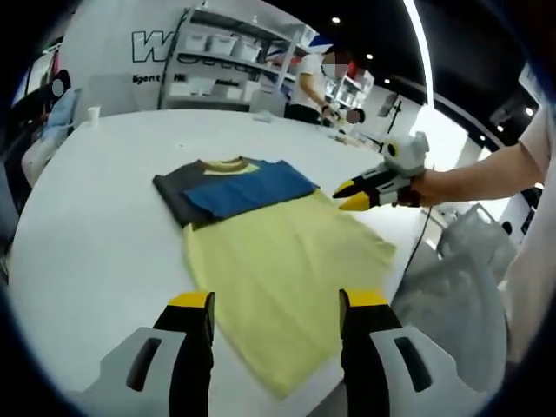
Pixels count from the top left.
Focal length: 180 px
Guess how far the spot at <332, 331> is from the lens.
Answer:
7.2 in
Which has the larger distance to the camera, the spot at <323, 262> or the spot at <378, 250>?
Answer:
The spot at <378, 250>
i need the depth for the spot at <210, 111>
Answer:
35.7 in
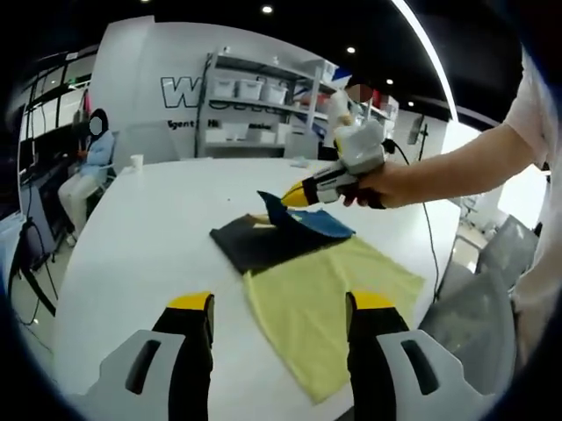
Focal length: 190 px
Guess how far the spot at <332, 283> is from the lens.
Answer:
12.7 in
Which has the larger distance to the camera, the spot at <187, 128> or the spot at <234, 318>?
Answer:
The spot at <187, 128>
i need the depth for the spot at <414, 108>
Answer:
165.4 in
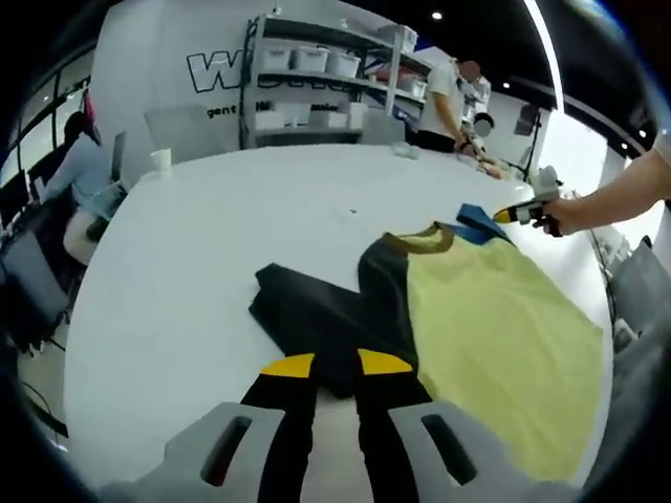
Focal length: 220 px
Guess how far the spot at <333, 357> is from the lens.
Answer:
5.7 in
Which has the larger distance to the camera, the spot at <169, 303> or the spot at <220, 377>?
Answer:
The spot at <169, 303>
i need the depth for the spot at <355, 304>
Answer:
7.7 in
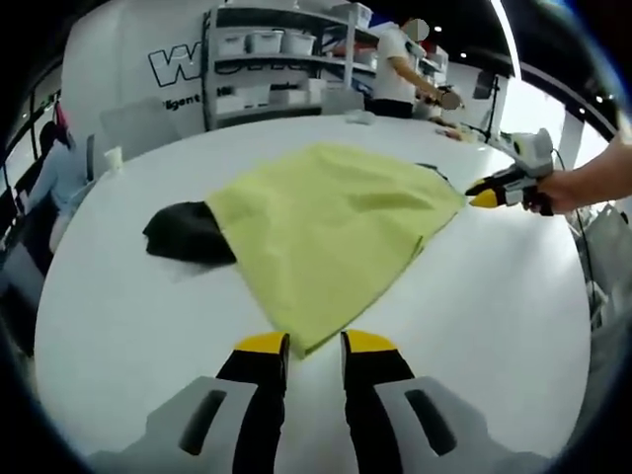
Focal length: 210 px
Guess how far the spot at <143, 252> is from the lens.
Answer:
7.0 in
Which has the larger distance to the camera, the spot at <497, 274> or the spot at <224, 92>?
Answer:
The spot at <224, 92>
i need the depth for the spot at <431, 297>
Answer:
6.3 in
